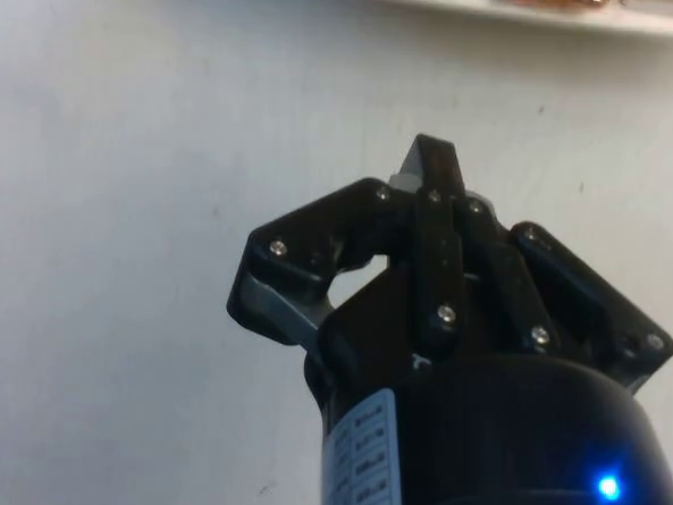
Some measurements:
Q1. What's the distance from my viewpoint to the spot at (244, 376)? Roughly is fine.
A1. 50cm.

Q2. The spot at (263, 182) is how far from the camera? Roughly is fine.
A2. 46cm.

Q3. What is the distance between the camera and the spot at (468, 144)? Roughly is fine.
A3. 45cm.

Q4. From this vantage point, how far off is the spot at (498, 163)? Roughly is fine.
A4. 45cm.

Q5. How far into the scene is the spot at (570, 26), counting from the camera? Roughly is fine.
A5. 43cm.

Q6. How far is the spot at (522, 162) from where the picture was taken? Roughly is fine.
A6. 45cm.

Q7. Estimate how far the spot at (244, 376) lies from the spot at (468, 144) in the physical scene. Roughly is fine.
A7. 23cm.

Q8. What's the camera depth reading for the spot at (211, 204)? Roughly is fine.
A8. 47cm.

